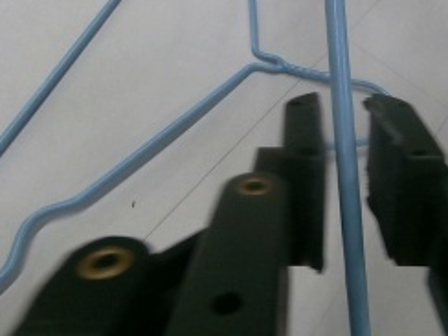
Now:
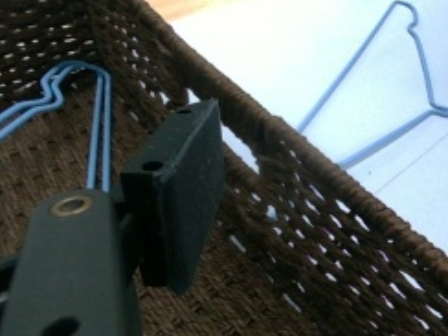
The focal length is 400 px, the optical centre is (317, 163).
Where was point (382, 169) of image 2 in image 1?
[160, 191]
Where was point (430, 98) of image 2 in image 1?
[253, 41]
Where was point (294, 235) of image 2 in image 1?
out of view
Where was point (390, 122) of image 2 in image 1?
[181, 96]
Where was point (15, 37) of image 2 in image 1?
out of view
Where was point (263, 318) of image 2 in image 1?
out of view
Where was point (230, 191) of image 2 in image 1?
out of view
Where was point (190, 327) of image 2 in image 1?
out of view
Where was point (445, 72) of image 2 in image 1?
out of view
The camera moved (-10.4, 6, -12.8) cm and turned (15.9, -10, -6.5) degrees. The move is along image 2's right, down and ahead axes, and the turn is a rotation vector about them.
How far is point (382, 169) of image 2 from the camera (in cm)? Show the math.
Same point in image 1: (160, 191)
Lens distortion: small
With the camera's turn undone = (160, 191) rotated by (-15.9, 10, 6.5) degrees = (222, 289)
Parallax in x = 222 − 382 = -160 px
Pixels from centre = 222 − 317 = -95 px
Depth = (focal length × move right − pixels from centre × move ahead) ÷ parallax = (400 × (-10.4) − (-95) × (-12.8)) ÷ (-160) = (-4160 − 1216) ÷ (-160) = -5376 ÷ (-160) = 33.6 cm
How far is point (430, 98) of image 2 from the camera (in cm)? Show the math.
Same point in image 1: (253, 41)
Lens distortion: small
With the camera's turn undone = (253, 41) rotated by (-15.9, 10, 6.5) degrees = (332, 154)
Parallax in x = 332 − 430 = -98 px
Pixels from centre = 332 − 317 = 15 px
Depth = (focal length × move right − pixels from centre × move ahead) ÷ parallax = (400 × (-10.4) − 15 × (-12.8)) ÷ (-98) = (-4160 − (-192)) ÷ (-98) = -3968 ÷ (-98) = 40.5 cm
